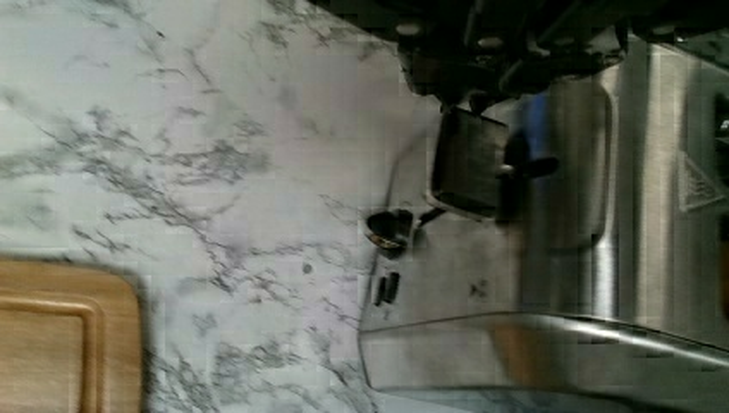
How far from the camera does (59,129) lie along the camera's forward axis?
29.7 cm

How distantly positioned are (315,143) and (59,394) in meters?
0.195

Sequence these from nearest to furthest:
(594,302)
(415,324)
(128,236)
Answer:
(594,302) < (415,324) < (128,236)

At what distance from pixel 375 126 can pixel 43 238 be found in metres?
0.207

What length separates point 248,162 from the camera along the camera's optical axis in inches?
12.91

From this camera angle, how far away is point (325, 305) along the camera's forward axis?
0.319 metres

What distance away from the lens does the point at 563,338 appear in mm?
169

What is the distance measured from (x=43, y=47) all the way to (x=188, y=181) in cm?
11.3

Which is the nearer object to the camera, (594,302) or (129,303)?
(594,302)

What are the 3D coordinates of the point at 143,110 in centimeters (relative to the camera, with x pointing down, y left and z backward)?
(-5.3, 13.6, -31.5)

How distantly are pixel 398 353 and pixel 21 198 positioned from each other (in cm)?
21.2

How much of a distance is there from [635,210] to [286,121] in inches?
8.96

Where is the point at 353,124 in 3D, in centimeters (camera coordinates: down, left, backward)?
(-5.2, 1.3, -35.9)

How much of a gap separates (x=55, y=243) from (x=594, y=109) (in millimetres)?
267

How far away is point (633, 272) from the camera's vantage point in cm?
16.9

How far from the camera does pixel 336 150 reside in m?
0.350

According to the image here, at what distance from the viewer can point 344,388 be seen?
0.310m

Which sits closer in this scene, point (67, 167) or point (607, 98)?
point (607, 98)

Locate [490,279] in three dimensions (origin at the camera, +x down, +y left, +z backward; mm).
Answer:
(28, -42, -190)

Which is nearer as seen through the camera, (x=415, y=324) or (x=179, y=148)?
(x=415, y=324)

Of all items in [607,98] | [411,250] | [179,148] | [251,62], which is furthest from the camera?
[251,62]

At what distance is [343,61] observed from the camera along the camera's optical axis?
0.370m

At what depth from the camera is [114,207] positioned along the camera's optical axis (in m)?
0.294
